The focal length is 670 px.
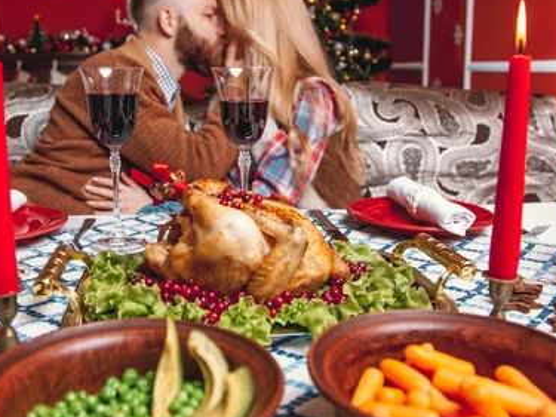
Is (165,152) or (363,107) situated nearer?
(165,152)

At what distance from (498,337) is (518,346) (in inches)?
0.7

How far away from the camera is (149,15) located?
2.59m

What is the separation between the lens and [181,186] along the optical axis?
0.99m

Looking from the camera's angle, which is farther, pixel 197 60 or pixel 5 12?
pixel 5 12

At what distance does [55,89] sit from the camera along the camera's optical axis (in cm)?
244

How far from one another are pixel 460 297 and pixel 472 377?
460 mm

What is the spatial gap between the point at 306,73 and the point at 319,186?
428 millimetres

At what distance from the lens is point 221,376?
0.58 meters

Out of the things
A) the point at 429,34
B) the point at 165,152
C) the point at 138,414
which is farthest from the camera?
the point at 429,34

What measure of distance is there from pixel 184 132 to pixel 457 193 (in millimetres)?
1181

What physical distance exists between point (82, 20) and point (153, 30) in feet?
12.2

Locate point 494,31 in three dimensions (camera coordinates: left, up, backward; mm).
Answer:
(-1344, 1101, -4243)

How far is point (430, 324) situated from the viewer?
0.69m

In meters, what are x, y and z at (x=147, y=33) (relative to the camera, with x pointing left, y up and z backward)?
(0.51, 0.69, -2.60)

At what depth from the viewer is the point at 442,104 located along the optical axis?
109 inches

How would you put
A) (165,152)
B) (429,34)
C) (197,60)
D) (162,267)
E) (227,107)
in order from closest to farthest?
(162,267), (227,107), (165,152), (197,60), (429,34)

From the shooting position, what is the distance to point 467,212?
1326 mm

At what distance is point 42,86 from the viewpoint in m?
2.44

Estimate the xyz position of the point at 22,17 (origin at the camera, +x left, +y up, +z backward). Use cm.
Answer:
(228, 171, -581)

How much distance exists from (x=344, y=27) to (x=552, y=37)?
1272 mm

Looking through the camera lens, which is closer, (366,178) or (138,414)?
(138,414)

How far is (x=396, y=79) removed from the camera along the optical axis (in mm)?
5717
